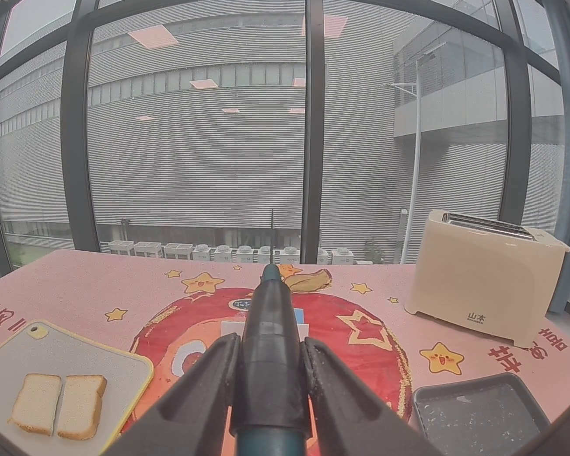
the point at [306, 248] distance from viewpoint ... 116.6 cm.
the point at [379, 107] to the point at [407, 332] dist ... 113.6 cm.
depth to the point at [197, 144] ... 116.6 cm.
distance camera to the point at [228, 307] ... 35.6 cm.
